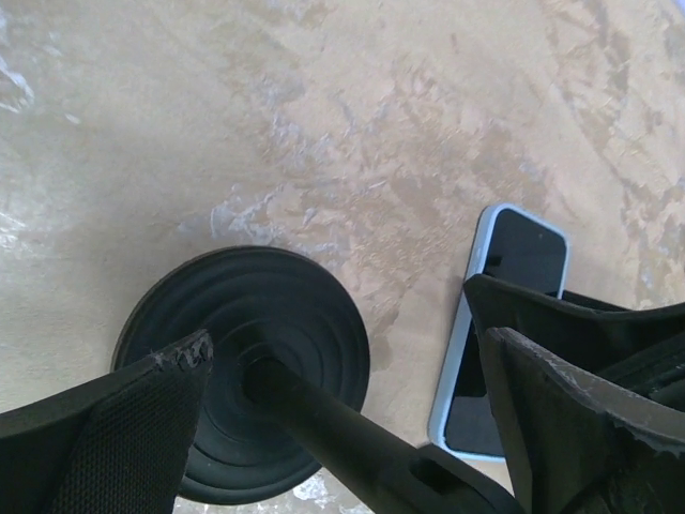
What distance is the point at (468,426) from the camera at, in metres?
I'd estimate 0.259 m.
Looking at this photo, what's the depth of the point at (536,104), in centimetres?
29.9 cm from the camera.
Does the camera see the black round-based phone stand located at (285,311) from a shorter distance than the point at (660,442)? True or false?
False.
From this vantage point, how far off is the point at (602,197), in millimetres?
Depth: 333 mm.
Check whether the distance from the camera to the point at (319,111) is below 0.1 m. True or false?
False.
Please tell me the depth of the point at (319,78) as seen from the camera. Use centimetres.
The camera is 22.8 cm from the point at (319,78).
